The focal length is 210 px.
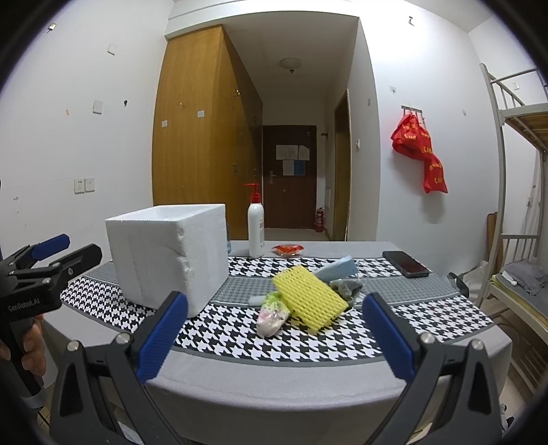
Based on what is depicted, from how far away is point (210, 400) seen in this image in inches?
6.31

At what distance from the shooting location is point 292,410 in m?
0.153

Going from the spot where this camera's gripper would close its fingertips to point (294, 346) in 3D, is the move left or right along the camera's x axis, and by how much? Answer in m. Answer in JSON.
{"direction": "right", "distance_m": 0.025}

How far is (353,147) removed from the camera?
1.937 meters

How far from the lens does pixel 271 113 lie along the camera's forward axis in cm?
369.4

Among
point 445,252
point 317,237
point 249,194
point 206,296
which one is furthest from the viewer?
point 317,237

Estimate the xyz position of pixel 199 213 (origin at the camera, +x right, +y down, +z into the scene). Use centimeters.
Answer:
(-11.8, -3.1, 31.4)

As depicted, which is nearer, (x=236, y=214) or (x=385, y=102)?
(x=385, y=102)

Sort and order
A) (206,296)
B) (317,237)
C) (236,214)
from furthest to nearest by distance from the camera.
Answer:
1. (317,237)
2. (236,214)
3. (206,296)

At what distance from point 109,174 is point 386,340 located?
5.331ft

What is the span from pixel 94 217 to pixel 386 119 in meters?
2.125

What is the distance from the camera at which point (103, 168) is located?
3.344ft

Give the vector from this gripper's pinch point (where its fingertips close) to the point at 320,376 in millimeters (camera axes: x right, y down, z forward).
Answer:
(52, 127, 66)

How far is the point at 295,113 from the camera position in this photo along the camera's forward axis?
11.967ft

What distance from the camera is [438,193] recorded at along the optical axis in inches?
50.63

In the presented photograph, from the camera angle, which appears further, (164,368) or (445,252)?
(445,252)

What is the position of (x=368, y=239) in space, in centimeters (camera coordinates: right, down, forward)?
(76.8, 5.2, 160.8)

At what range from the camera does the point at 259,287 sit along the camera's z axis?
41.6 cm

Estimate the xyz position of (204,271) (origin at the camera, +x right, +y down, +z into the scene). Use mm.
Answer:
(-117, 64, 334)

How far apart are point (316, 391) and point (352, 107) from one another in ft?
7.680

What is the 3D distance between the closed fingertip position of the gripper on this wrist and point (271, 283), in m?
0.309

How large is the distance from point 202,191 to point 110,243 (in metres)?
1.381

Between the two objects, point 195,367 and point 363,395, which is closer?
point 363,395

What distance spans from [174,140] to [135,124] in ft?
1.283

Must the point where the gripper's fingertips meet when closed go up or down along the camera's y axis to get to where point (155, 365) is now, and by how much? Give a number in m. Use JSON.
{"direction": "down", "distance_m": 0.019}

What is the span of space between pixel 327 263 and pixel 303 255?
8.3cm

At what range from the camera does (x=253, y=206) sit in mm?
550
